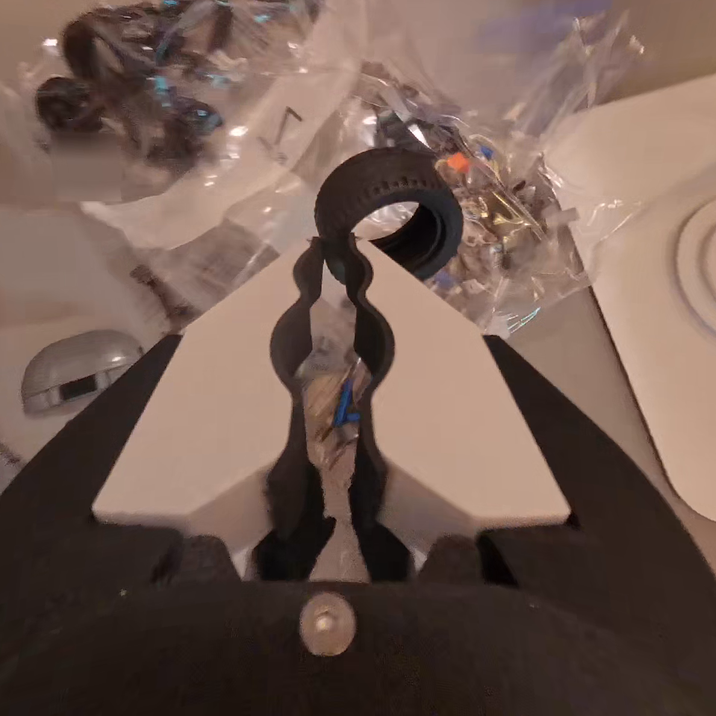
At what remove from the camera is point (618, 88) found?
27.2 centimetres

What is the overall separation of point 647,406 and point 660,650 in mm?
233

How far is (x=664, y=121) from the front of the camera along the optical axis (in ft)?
0.88

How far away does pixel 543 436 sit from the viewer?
0.08 meters

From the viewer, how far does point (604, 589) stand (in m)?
0.06

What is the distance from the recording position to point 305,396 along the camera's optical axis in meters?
0.26

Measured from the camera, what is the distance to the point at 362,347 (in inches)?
4.34

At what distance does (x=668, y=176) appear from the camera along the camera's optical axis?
268 millimetres

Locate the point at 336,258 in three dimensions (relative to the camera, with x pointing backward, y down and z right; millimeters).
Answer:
(-139, -31, -7)

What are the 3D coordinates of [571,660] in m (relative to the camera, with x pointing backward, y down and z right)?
(-0.053, 0.028, 0.020)

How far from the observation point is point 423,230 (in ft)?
0.51

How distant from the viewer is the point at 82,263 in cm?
25.5

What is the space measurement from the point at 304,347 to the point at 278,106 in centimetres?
19.5

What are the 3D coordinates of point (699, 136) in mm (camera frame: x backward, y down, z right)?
(-269, -129, 192)
